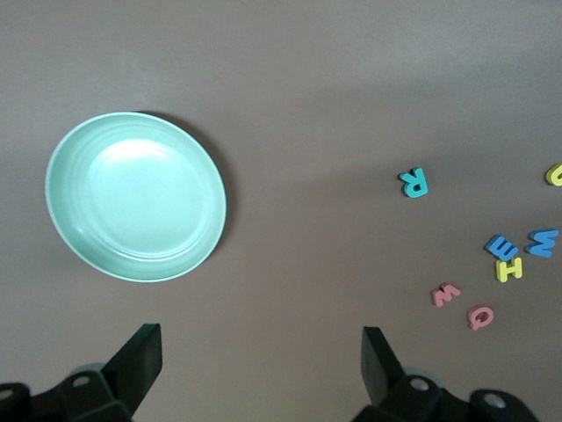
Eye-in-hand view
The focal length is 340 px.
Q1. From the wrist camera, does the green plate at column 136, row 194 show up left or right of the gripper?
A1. left

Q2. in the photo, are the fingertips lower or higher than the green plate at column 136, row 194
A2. Lower.

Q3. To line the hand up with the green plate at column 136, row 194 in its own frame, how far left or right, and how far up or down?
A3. 16.4 cm left, 6.5 cm up.

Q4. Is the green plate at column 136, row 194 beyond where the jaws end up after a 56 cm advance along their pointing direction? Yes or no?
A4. No.

